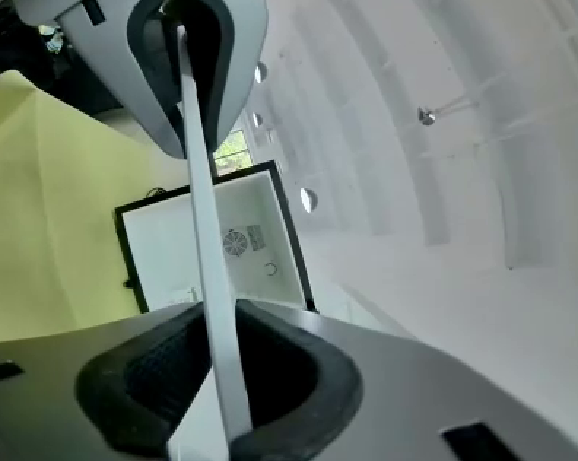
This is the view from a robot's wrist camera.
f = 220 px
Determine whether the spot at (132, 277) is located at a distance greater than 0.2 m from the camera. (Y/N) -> Y.
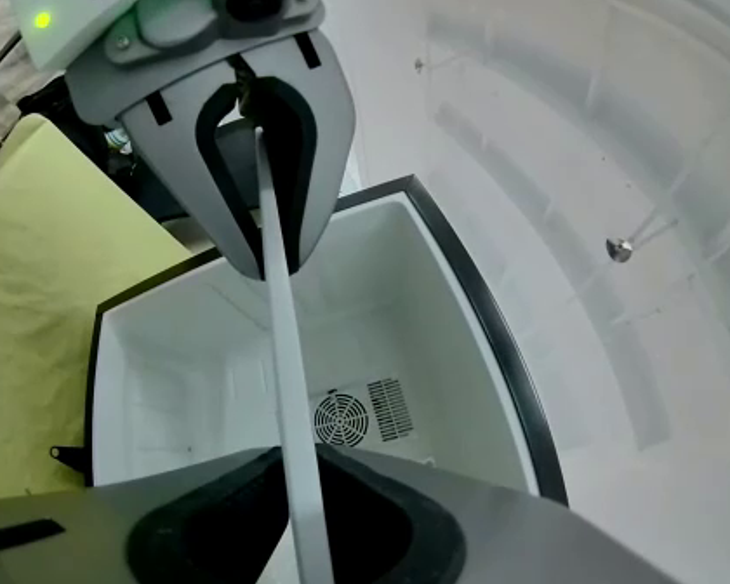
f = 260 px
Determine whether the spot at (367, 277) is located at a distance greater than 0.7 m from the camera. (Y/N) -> N.
